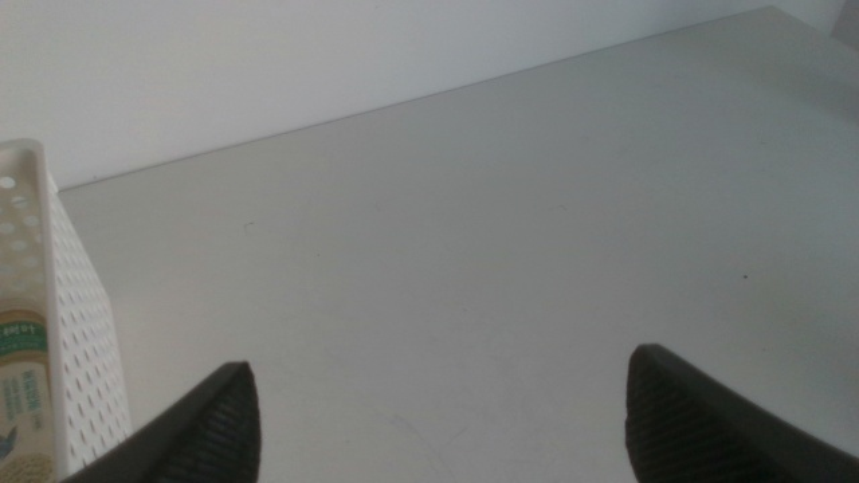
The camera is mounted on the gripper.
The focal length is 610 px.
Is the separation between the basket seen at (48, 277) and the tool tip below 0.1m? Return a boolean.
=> False
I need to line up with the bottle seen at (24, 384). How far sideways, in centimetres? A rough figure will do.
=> 24cm to the left.
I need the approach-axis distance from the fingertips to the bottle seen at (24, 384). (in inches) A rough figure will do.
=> 8in.
